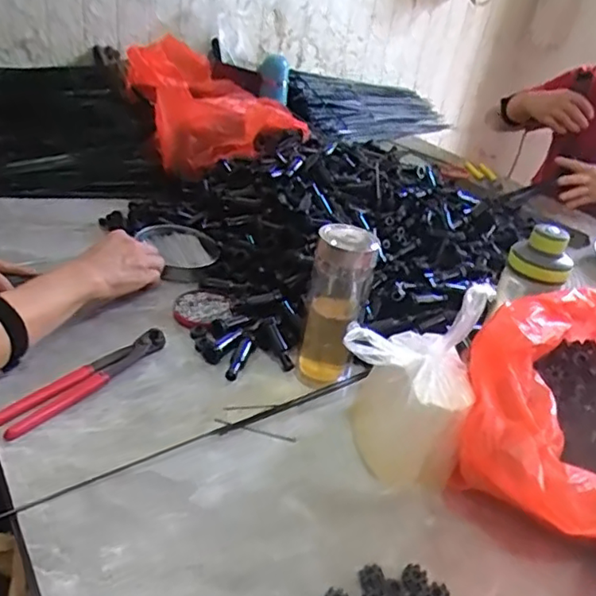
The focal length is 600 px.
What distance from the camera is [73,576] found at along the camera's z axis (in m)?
0.441

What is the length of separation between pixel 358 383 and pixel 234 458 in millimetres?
165

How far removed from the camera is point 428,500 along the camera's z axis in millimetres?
548

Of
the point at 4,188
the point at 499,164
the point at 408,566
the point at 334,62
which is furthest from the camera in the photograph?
the point at 499,164

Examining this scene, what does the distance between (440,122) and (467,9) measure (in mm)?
386

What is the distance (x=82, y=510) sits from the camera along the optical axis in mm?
488

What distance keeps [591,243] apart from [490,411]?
0.765m

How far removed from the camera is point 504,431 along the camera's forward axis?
0.508m

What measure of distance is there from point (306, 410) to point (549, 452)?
0.247 metres

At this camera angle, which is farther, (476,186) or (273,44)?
(273,44)

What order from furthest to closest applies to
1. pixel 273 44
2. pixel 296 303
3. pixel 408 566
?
pixel 273 44, pixel 296 303, pixel 408 566

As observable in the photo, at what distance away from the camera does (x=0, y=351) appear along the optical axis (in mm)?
563

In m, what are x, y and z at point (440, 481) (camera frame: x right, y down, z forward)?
(0.133, 0.172, 0.555)

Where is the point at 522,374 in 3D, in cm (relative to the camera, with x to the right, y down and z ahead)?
(20.3, 6.9, 53.8)

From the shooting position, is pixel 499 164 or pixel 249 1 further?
pixel 499 164

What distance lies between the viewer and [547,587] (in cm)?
49.6

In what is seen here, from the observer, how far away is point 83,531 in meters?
0.473

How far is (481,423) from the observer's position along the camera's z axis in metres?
0.522

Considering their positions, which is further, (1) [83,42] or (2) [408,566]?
(1) [83,42]

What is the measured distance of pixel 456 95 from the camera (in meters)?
2.097

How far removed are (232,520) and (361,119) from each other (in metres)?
1.335

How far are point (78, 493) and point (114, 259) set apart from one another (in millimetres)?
307

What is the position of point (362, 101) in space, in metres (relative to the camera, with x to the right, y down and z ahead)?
(0.186, -0.566, 1.713)
